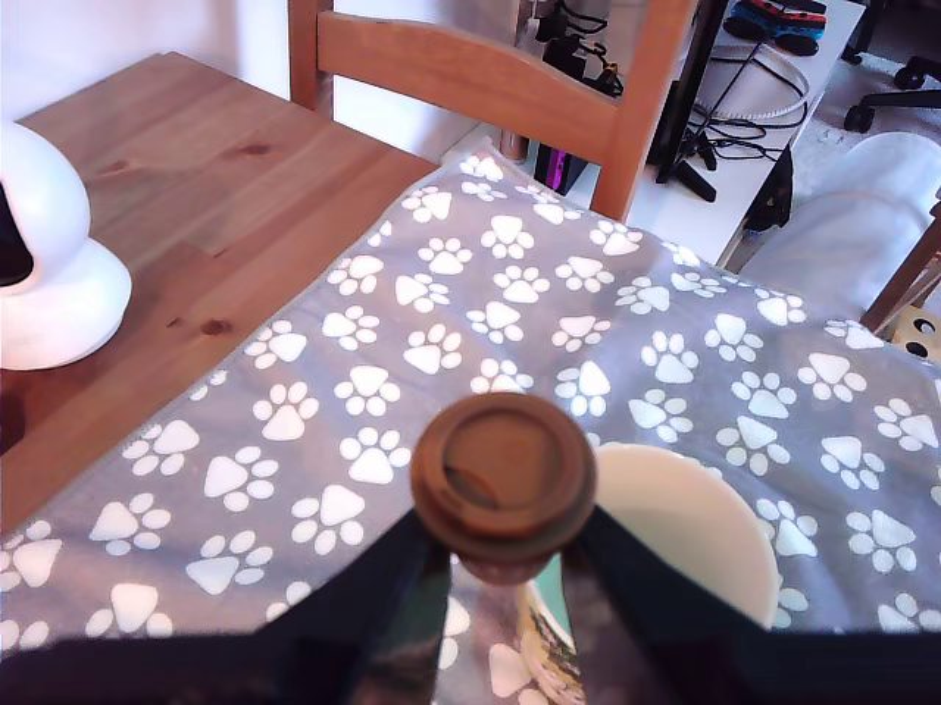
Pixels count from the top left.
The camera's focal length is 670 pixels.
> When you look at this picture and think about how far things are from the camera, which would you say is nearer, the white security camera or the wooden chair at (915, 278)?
the white security camera
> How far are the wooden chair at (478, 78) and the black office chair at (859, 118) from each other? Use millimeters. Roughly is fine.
about 1808 mm
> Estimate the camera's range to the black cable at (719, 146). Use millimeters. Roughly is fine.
about 1090 mm
